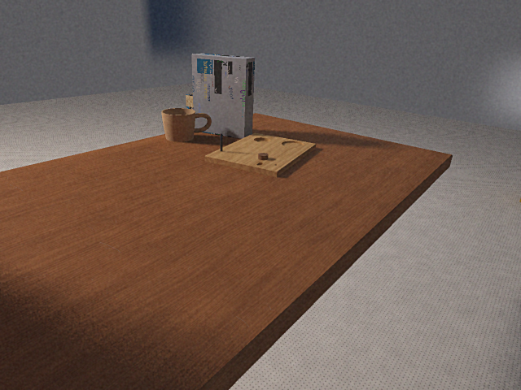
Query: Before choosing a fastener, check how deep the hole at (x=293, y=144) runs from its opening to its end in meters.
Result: 0.004
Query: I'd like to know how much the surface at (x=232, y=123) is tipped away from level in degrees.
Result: 90
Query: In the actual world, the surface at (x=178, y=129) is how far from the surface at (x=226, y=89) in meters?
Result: 0.138
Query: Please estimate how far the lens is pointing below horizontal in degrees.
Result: 24
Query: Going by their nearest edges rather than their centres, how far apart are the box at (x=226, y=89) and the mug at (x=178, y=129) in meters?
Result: 0.012
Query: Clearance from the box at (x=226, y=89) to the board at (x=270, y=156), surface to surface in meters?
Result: 0.010
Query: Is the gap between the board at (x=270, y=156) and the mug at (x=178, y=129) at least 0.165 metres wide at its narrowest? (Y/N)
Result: N.
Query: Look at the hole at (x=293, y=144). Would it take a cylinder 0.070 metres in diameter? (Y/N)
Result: N.
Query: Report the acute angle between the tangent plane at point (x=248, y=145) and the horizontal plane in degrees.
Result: 0
